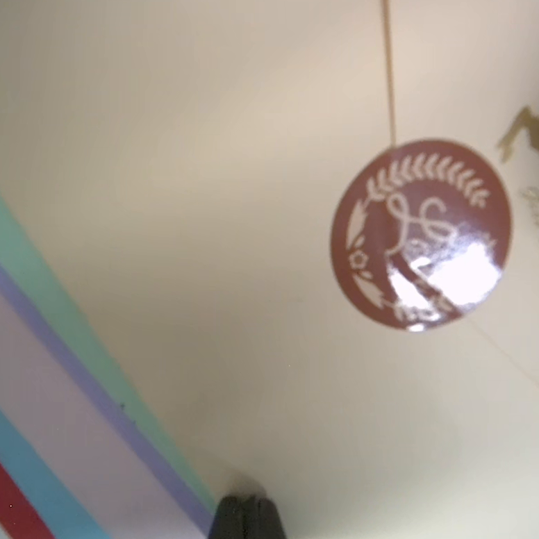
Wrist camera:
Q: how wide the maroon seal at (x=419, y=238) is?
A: 3.1 cm.
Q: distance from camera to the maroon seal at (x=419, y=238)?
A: 8.1 cm.
